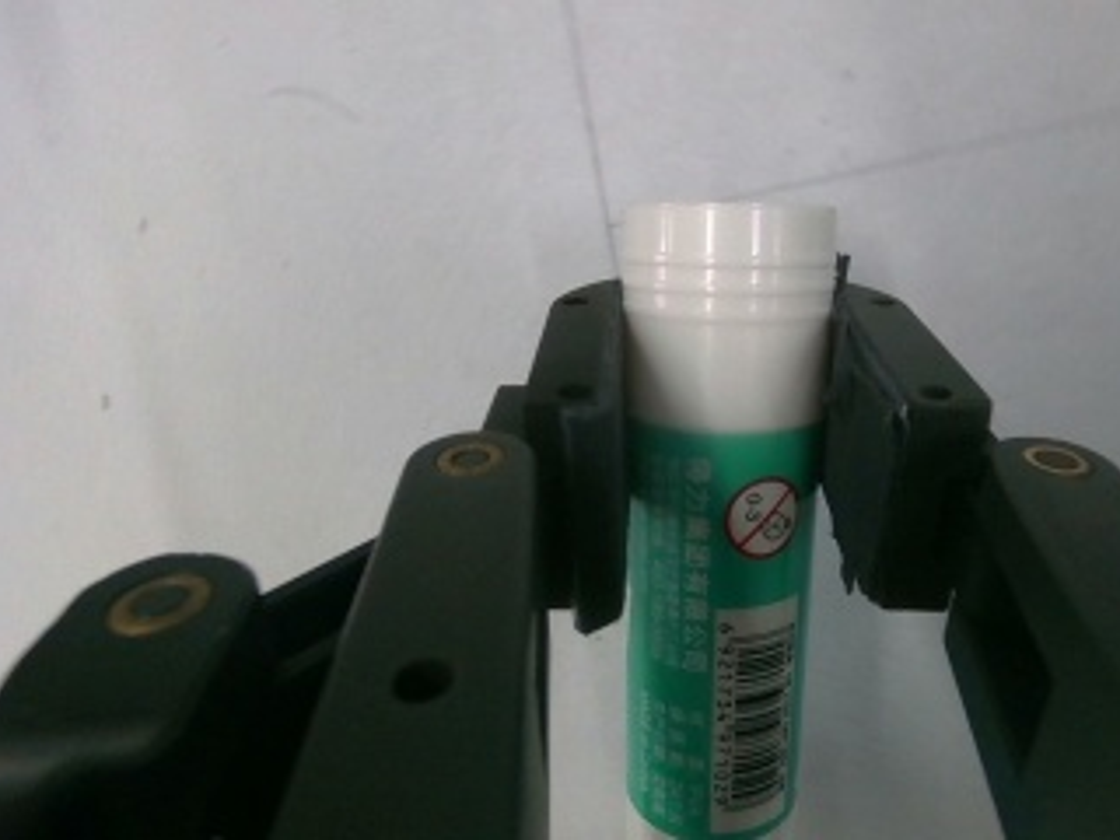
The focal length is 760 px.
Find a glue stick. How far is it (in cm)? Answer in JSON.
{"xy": [726, 264], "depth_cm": 9.7}
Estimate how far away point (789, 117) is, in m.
0.12
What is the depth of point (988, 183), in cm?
11.8
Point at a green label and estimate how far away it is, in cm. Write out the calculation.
Pixel: (722, 484)
Edges: (630, 628), (801, 635)
Apparent size = sqrt((801 - 630)**2 + (635 - 628)**2) = 171 px
Physical size ~ 2.4 cm
Distance = focal length * physical size / apparent size = 760 * 2.4 / 171 = 10.7 cm
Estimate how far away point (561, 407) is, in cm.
8.2
